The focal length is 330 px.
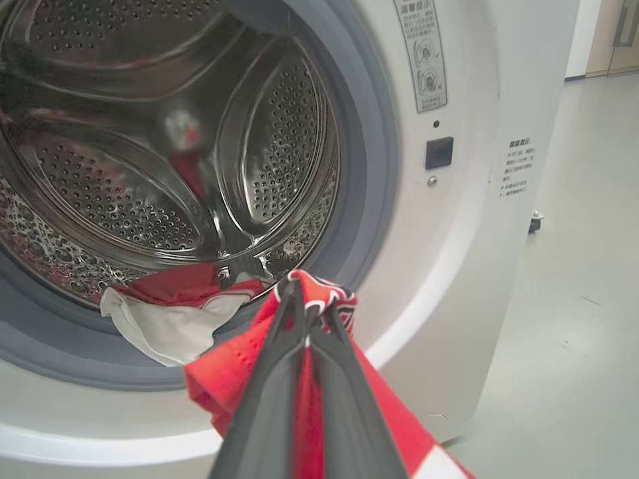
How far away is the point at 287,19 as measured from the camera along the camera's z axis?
196 millimetres

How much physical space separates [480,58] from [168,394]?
1.177 feet

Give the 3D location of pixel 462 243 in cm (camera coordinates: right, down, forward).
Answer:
(11.9, 0.4, 27.8)

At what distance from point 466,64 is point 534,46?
1.81 inches

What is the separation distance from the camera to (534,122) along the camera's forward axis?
0.803 ft

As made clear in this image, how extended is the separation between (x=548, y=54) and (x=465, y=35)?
0.065 metres

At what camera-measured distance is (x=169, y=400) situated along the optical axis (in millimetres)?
282

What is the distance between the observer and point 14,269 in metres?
0.237

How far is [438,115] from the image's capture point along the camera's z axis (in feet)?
0.767

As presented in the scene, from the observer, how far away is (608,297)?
748 mm

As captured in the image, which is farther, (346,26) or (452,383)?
(452,383)

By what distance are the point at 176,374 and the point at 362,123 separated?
25.7cm

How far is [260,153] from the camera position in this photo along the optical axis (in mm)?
556

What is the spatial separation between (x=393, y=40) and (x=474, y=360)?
13.88 inches

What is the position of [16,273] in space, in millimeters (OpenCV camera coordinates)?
(-242, 27, 237)

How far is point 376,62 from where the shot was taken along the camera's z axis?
20.2 centimetres

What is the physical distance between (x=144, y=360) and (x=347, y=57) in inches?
10.78

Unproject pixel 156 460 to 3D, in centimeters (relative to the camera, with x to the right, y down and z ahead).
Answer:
(-15.4, 21.0, 28.3)

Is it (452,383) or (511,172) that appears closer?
(511,172)

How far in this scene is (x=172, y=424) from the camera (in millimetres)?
287

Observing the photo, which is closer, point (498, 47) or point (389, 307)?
point (498, 47)
